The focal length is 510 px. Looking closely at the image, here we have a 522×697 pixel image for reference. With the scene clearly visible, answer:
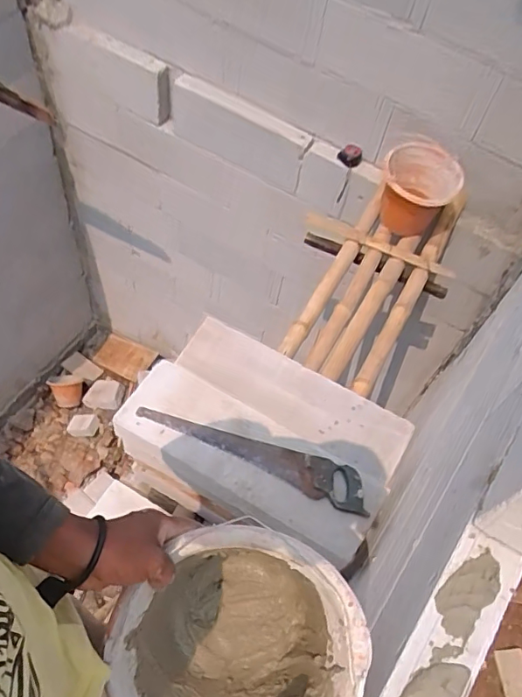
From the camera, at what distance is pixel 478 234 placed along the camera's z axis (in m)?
2.35

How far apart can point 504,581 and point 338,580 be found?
0.22m

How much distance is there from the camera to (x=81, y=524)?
14.77 inches

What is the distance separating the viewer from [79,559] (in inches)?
14.28

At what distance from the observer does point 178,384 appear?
1225mm

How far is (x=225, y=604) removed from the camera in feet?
1.87

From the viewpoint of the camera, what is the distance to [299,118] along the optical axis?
2564 millimetres

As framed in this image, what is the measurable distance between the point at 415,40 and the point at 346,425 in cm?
155.8

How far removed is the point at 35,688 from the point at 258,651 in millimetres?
376

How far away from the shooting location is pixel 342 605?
1.373 feet

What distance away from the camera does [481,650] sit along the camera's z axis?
0.48 metres

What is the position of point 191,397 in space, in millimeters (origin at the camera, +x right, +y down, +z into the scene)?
(-163, 136, 1204)

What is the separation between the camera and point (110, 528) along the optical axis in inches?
15.27

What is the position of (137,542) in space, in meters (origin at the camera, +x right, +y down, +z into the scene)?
(-0.102, 0.162, 0.388)

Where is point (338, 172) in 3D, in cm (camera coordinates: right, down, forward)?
(30.3, -62.7, 255.0)

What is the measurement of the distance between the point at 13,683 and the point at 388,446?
116.6cm
